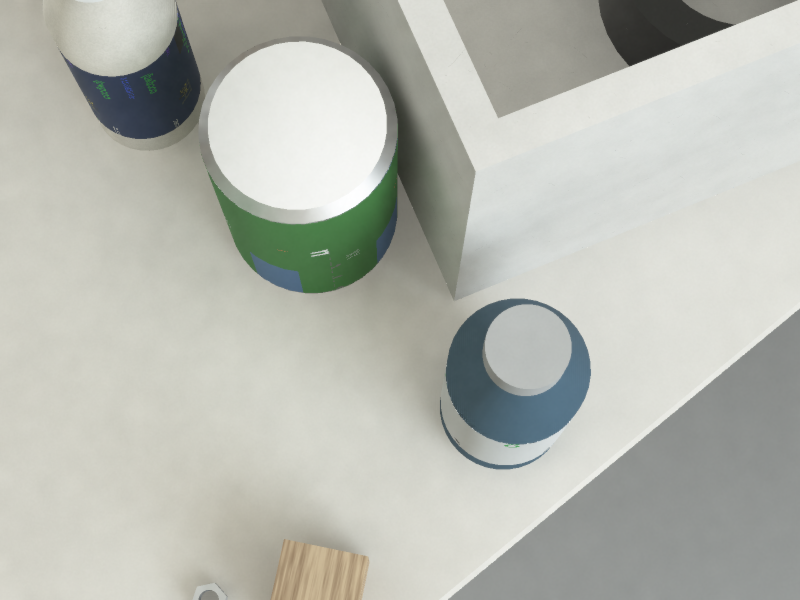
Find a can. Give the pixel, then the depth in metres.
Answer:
(303,161), 0.518 metres

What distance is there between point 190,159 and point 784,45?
278 millimetres

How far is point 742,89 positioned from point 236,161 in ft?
0.596

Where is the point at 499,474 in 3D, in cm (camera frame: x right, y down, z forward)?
(4.2, 7.4, 60.0)

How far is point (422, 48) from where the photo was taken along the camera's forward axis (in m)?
0.464

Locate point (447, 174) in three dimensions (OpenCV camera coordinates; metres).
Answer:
(0.017, -0.045, 0.507)

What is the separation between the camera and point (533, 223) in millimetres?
547

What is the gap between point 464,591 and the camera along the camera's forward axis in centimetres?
150.1

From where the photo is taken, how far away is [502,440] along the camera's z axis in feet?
1.722

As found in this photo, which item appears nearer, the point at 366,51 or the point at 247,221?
the point at 247,221

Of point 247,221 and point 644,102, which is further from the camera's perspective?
point 247,221

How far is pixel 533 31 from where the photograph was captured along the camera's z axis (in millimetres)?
647

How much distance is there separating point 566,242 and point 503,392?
0.119 meters

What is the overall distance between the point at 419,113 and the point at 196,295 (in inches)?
6.16

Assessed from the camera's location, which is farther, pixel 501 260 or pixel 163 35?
pixel 501 260

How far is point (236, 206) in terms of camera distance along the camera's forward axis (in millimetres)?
521

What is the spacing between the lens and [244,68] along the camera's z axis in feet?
1.728

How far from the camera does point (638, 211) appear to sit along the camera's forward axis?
1.968 feet
